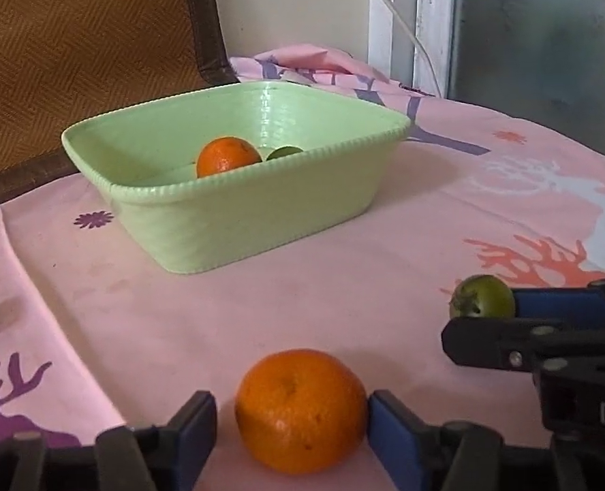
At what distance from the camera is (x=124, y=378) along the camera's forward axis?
183 mm

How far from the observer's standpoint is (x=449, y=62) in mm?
610

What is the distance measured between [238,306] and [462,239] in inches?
5.10

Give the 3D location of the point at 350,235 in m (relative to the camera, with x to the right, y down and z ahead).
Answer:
(0.026, -0.006, 0.275)

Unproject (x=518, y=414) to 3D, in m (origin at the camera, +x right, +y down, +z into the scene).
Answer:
(0.080, 0.061, 0.168)

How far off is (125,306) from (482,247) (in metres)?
0.186

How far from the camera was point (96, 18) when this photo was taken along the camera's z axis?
0.418 m

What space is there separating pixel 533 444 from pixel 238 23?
529 millimetres

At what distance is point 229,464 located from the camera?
5.97 inches

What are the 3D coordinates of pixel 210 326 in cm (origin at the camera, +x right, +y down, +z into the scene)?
(-3.9, 3.4, 21.1)

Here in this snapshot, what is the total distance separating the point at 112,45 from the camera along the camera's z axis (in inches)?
17.33

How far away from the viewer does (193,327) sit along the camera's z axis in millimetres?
211

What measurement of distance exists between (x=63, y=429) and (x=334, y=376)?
0.102m

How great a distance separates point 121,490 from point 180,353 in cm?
12.6

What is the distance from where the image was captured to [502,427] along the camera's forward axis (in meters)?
0.164

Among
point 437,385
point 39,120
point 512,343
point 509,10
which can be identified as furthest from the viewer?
point 509,10

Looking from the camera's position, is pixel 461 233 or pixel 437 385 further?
pixel 461 233

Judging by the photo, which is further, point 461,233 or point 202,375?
point 461,233

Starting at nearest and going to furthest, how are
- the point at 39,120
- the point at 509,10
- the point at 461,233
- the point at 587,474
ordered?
1. the point at 587,474
2. the point at 461,233
3. the point at 39,120
4. the point at 509,10

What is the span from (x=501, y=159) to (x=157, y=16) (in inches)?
13.67

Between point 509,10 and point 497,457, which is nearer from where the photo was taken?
point 497,457

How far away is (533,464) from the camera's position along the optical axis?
0.283 feet

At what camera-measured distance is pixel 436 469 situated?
9.7 cm
